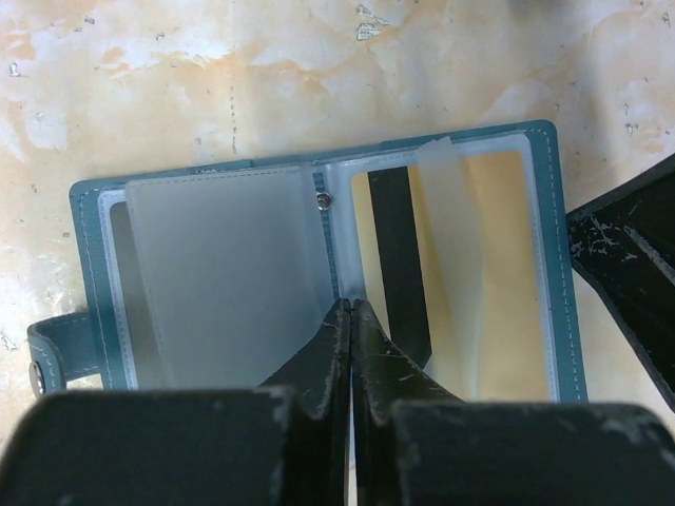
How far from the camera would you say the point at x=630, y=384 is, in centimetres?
16.6 centimetres.
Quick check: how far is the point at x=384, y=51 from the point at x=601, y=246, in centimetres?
9.4 centimetres.
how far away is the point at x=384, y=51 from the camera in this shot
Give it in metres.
0.154 metres.
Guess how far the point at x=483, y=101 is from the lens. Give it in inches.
6.2 inches.
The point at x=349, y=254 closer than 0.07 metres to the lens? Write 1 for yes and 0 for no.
0
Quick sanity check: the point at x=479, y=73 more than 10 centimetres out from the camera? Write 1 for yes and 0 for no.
1
